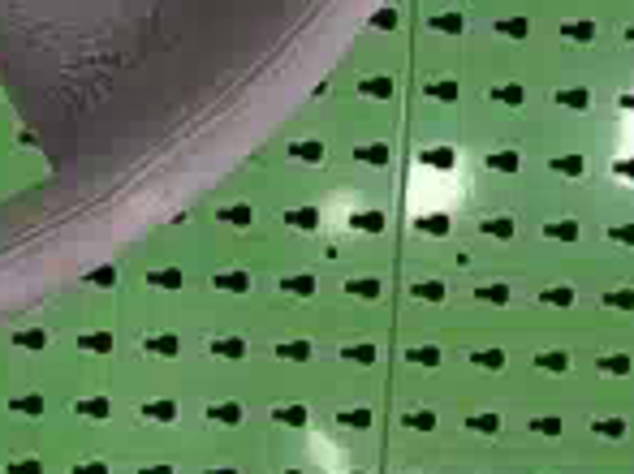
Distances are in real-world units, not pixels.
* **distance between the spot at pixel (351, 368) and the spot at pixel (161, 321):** 0.15 meters
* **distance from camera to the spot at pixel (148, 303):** 0.68 meters
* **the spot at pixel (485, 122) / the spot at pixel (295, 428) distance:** 0.26 meters
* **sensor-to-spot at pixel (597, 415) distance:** 0.74 meters
